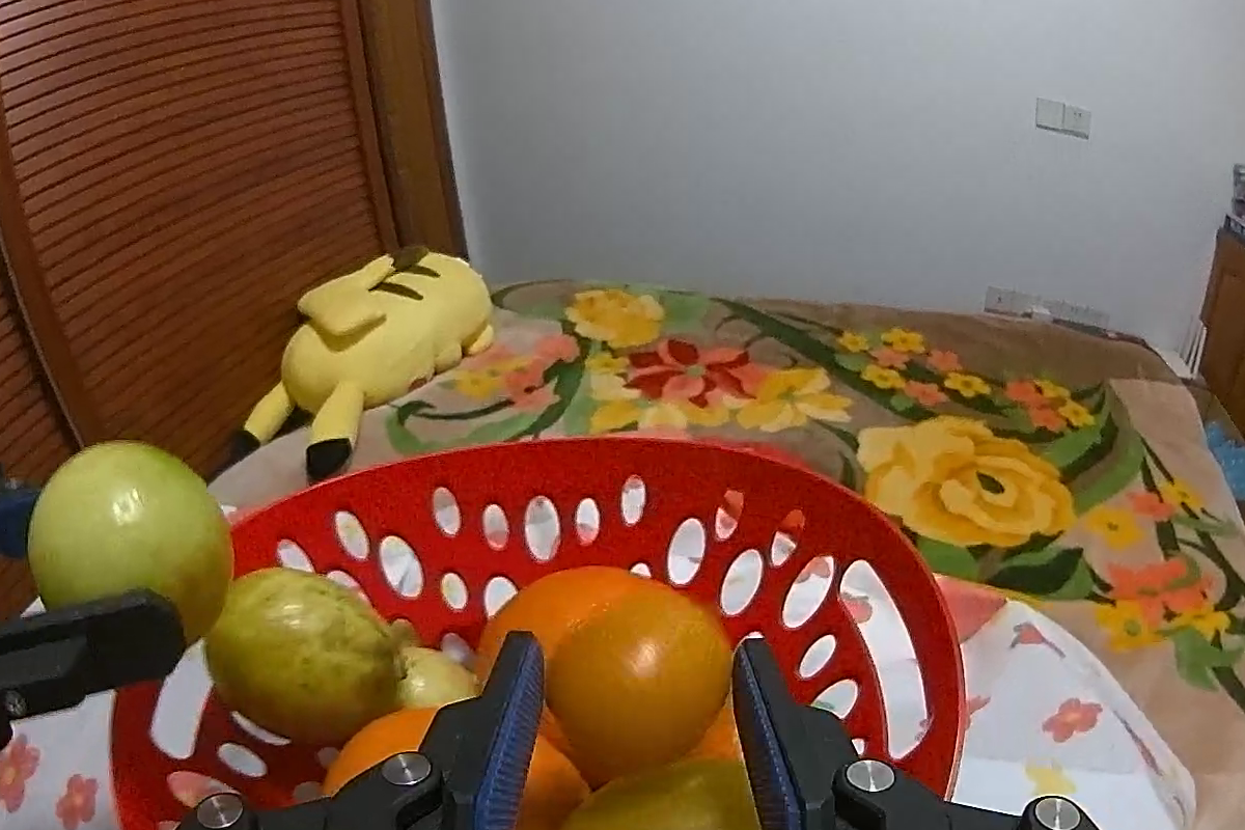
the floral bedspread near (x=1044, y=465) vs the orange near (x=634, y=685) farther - The floral bedspread.
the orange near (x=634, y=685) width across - 1.4 in.
